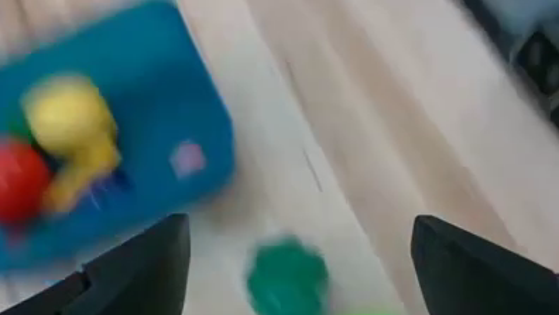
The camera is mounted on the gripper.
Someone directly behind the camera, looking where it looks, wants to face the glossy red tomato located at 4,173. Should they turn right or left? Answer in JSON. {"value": "left"}
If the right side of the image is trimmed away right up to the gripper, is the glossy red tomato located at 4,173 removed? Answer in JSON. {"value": "no"}
